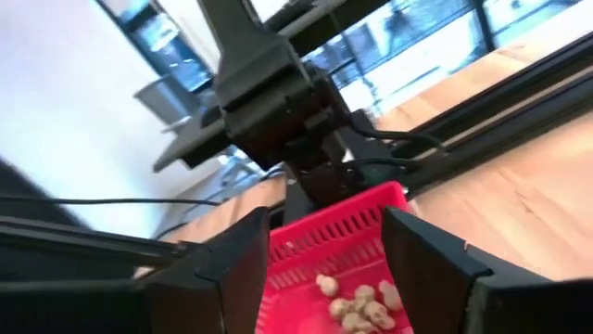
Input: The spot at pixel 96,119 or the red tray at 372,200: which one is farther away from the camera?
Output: spot at pixel 96,119
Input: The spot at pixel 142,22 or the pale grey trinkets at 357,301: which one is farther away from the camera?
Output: spot at pixel 142,22
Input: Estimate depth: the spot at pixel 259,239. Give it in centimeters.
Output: 9
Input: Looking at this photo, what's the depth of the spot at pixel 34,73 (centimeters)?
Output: 248
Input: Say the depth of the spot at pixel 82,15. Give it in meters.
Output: 2.67
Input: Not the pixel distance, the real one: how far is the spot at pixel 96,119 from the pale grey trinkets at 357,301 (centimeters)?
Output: 344
